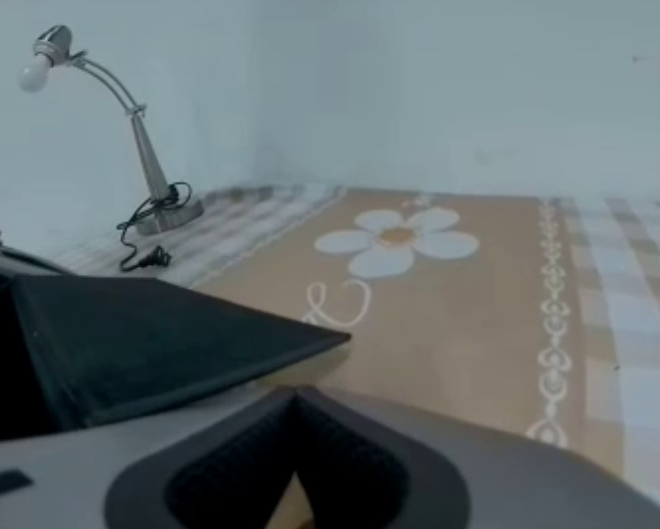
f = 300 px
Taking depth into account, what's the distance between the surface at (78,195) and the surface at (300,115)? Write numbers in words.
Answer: fifty-nine centimetres
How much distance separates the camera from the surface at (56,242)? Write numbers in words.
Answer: fifty-five centimetres
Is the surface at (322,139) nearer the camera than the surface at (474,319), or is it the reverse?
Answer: the surface at (474,319)
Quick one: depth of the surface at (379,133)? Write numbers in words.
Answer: forty-six centimetres
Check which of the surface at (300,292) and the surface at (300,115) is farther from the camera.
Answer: the surface at (300,115)
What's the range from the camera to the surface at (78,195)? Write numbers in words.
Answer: fifty-eight centimetres
